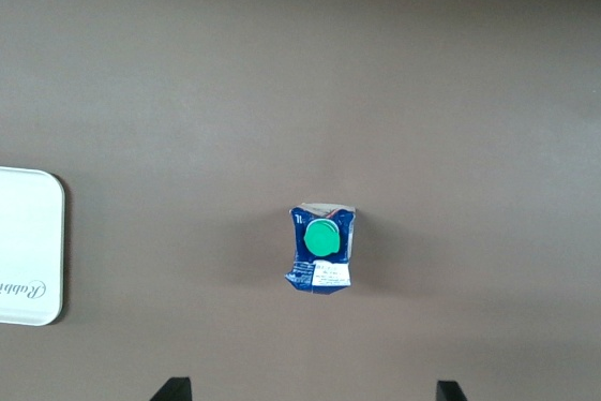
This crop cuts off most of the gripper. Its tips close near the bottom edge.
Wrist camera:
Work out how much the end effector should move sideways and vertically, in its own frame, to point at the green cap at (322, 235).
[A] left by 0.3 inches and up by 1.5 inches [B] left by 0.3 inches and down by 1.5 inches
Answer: [A] left by 0.3 inches and up by 1.5 inches
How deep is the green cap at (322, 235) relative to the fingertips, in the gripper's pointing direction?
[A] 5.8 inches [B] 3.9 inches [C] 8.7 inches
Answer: [C] 8.7 inches
